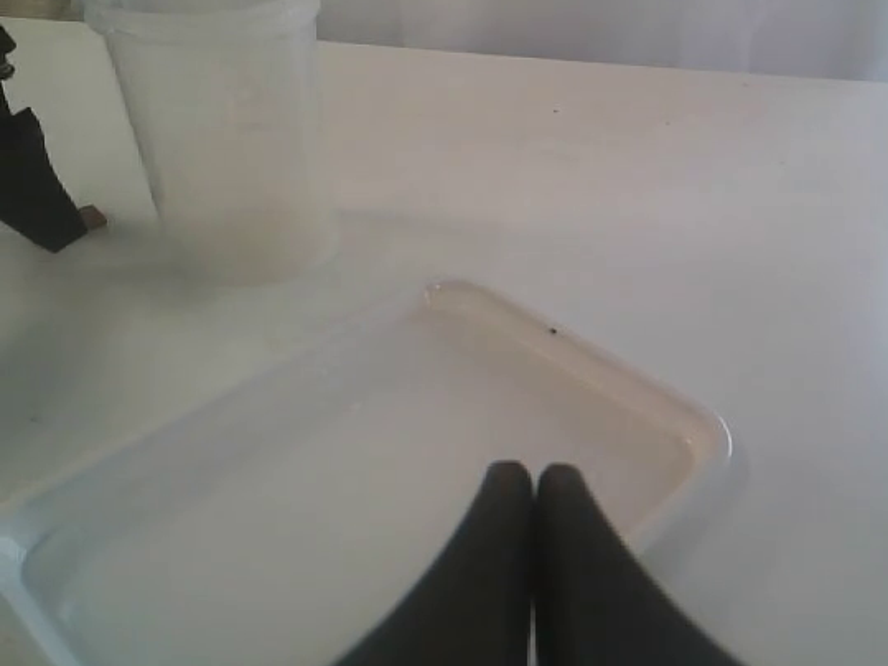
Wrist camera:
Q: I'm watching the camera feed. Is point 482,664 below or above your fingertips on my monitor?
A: In the image, point 482,664 is below the fingertips.
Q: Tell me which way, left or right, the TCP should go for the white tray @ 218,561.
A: Left, that's it.
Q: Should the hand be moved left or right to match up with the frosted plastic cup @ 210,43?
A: Looks like left.
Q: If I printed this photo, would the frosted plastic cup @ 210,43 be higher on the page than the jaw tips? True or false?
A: True.
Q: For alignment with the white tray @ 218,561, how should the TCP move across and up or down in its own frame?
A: It's 10.2cm left and 9.2cm down.
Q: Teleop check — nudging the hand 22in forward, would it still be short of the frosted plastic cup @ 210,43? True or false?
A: False
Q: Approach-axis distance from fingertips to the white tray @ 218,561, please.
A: Around 12.8cm forward.
